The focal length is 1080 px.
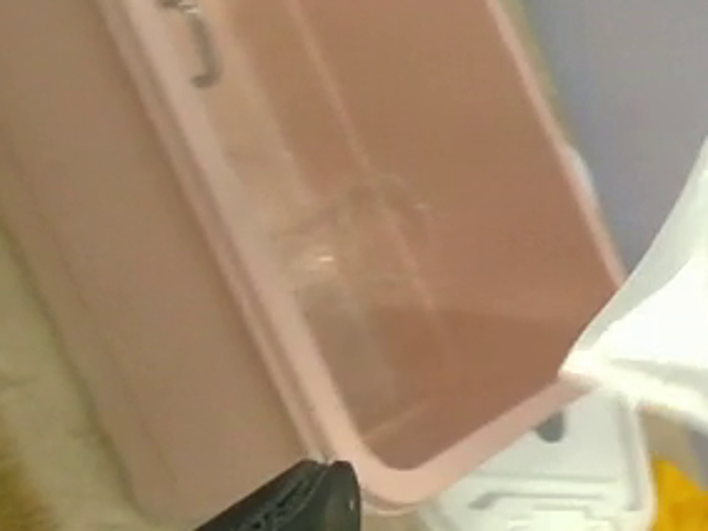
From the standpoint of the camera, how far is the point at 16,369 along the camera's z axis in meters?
0.452

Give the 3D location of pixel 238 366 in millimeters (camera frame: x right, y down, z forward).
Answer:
(-35, 33, 370)

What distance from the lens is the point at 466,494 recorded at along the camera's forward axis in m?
0.571

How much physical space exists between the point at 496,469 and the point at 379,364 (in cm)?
9.4

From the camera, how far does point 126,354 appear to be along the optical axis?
425mm

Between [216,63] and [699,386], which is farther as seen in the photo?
[216,63]

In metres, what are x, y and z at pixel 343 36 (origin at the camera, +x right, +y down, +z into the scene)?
(-0.002, -0.115, 0.563)

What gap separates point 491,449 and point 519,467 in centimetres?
22.5

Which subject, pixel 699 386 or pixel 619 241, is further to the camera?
pixel 619 241

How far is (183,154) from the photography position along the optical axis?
0.356 metres

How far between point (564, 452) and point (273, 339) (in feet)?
1.122

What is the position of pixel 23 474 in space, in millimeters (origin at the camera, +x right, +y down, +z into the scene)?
(-119, 78, 437)

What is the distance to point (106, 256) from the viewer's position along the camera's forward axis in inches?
16.28

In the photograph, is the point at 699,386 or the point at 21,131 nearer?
the point at 699,386

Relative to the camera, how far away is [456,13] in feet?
1.703

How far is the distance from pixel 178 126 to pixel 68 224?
9.2cm

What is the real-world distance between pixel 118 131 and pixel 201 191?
0.153 feet

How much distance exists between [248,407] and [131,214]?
0.255 feet

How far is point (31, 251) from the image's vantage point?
45.9cm

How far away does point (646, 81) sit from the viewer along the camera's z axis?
0.791 m

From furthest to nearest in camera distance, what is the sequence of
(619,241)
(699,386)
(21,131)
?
(619,241) > (21,131) > (699,386)

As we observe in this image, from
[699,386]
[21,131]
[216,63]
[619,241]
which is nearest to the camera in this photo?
[699,386]

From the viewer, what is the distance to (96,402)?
456mm
